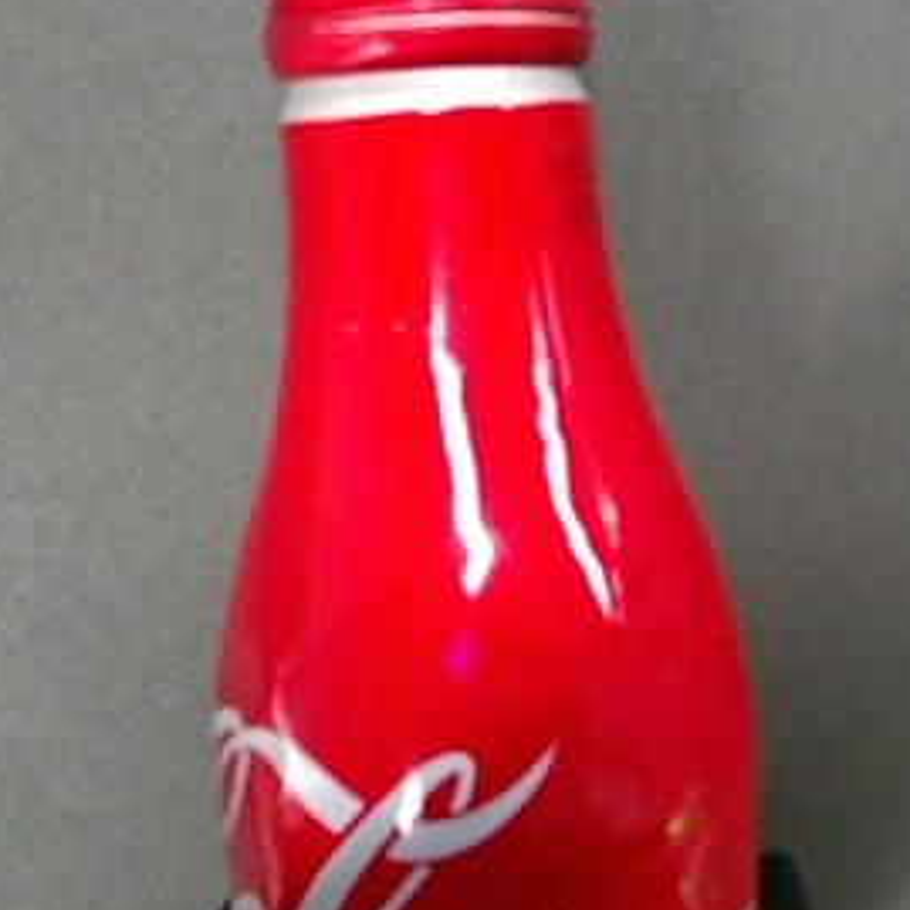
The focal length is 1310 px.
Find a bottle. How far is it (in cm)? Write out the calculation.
Pixel: (488, 729)
Edges: (245, 551), (708, 551)
Size in pixels = 708 - 245 = 463 px
True size ~ 3.8 cm
Distance from the camera = focal length * true size / size in pixels = 1310 * 3.8 / 463 = 10.8 cm
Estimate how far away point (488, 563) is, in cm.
9.9
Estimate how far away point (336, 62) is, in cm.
9.9
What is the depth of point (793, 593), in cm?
15.2
